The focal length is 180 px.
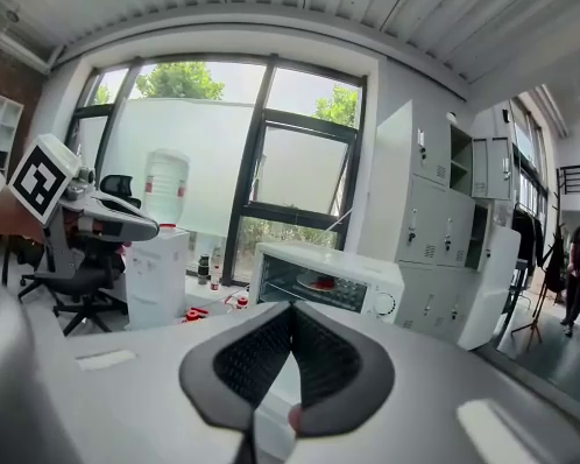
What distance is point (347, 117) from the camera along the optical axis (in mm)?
1401

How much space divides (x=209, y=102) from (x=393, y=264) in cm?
186.6

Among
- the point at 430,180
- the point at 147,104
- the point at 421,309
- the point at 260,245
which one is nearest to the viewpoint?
the point at 260,245

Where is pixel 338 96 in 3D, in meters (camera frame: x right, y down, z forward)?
(0.457, -1.274, 1.359)

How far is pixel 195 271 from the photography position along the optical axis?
4.747 feet

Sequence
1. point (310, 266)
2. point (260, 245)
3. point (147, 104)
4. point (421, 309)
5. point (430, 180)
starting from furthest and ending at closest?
point (147, 104), point (421, 309), point (430, 180), point (260, 245), point (310, 266)

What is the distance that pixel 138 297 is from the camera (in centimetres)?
85.8

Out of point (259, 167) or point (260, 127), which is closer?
point (260, 127)

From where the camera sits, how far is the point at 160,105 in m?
1.28

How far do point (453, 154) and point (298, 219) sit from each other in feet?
4.08

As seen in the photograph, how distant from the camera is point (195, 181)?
1.38 m

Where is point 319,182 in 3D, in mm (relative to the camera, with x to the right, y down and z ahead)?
(275, -457, 1578)

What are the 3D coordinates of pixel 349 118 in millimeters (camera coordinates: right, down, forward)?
(561, -1052, 1403)

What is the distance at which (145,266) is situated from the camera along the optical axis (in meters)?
0.84

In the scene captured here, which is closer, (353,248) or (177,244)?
(177,244)

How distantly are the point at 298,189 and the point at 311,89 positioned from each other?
3.179 ft

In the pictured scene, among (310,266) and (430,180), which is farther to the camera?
(430,180)

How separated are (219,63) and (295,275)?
204.3 centimetres

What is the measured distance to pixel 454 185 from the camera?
2.787 feet

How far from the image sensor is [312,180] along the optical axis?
1567 millimetres

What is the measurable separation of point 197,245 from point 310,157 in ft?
4.20

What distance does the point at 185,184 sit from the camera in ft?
3.20

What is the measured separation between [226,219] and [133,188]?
3.383ft
